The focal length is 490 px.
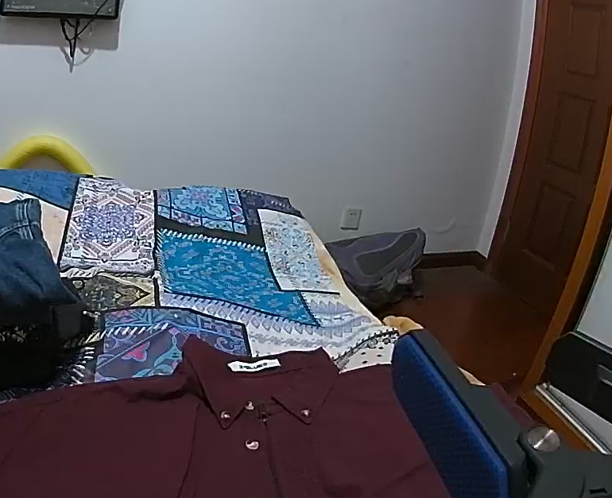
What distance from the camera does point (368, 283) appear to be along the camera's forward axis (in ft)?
5.958

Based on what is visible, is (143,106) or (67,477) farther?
(143,106)

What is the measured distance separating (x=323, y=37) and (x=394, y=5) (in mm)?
366

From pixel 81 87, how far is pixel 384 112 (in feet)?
3.973

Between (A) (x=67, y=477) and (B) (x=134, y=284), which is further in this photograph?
(B) (x=134, y=284)

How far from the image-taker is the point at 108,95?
1503 millimetres

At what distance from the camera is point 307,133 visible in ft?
6.166

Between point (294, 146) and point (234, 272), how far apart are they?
1100mm

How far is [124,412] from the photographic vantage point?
0.441 meters

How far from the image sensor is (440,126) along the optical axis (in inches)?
84.09

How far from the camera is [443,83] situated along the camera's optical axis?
2.053 m

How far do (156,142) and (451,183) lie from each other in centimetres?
141.4

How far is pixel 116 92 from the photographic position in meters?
1.511

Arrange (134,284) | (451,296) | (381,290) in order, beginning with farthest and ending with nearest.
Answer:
(451,296)
(381,290)
(134,284)

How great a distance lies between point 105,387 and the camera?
0.462 m

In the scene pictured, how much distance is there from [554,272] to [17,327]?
217.8 cm

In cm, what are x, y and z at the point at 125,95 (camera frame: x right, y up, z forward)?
(-60.7, 52.5, 153.1)

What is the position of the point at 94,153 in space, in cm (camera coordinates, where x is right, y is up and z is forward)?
(-73.5, 33.3, 156.7)

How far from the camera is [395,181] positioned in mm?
2152

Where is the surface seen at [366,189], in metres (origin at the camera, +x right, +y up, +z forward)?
(0.268, 0.251, 2.106)

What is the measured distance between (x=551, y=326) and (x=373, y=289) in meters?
0.695

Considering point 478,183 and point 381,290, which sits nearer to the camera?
point 381,290

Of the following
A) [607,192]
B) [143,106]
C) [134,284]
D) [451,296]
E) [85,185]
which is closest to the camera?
[134,284]
